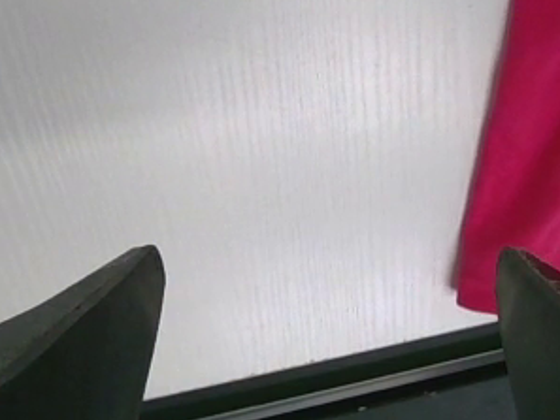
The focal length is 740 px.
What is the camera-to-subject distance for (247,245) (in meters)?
0.340

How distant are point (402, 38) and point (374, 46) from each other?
0.041 ft

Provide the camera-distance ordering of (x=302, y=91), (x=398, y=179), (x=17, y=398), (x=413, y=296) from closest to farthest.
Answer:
(x=17, y=398), (x=302, y=91), (x=398, y=179), (x=413, y=296)

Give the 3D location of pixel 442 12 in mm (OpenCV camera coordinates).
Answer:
(68, -83, 303)

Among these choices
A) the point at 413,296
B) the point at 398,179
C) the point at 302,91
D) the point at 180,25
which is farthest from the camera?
the point at 413,296

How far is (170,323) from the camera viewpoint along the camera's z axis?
353 millimetres

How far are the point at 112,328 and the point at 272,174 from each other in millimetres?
208

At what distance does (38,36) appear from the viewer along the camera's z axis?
0.280m

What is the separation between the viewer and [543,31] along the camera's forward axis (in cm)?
30.8

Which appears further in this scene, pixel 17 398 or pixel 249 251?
pixel 249 251

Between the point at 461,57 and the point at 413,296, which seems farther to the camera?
the point at 413,296

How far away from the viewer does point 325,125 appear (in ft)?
1.044

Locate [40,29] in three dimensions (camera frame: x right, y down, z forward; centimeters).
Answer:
(-8.9, -6.7, 27.9)

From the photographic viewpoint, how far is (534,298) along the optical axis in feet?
0.399

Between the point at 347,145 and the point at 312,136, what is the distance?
17mm

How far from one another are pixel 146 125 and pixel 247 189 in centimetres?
5.3

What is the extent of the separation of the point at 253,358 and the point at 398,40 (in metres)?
0.171

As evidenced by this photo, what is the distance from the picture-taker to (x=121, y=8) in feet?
0.919

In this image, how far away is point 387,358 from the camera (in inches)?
15.45

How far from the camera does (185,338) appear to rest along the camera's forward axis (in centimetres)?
35.9

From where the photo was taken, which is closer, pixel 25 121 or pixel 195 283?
pixel 25 121

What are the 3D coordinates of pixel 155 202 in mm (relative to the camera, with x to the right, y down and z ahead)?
(-53, -4, 322)

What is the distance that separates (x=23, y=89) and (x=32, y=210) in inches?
2.07
